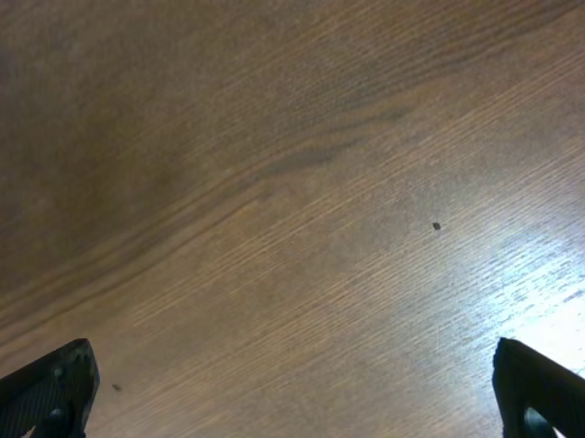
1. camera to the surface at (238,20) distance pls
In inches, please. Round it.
Around 9 inches.
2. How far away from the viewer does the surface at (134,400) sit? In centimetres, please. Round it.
Close to 25 centimetres.
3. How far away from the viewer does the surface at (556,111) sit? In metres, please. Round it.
Depth: 0.24 metres.
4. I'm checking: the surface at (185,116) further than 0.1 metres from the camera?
Yes
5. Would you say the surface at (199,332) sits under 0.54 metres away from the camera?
Yes
